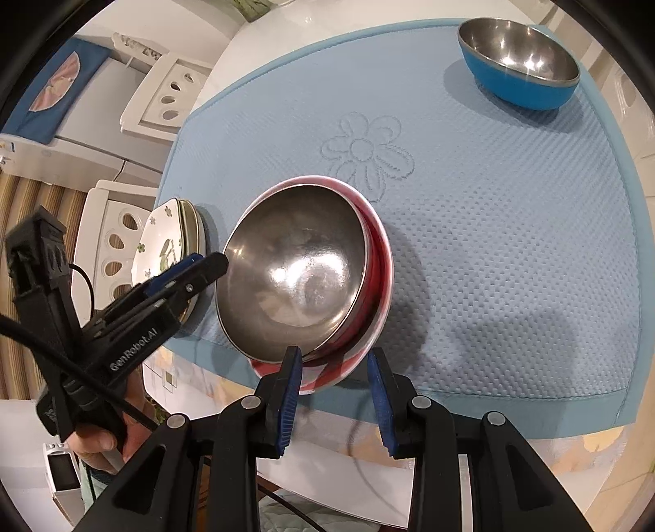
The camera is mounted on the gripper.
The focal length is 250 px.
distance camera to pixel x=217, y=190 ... 0.304 m
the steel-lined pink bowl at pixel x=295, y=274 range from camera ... 0.171 m
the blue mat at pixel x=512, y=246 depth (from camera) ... 0.147 m
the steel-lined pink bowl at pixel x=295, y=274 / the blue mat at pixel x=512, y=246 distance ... 0.160 m
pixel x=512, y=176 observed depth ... 0.146 m
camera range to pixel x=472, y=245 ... 0.162 m
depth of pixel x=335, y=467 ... 0.202 m
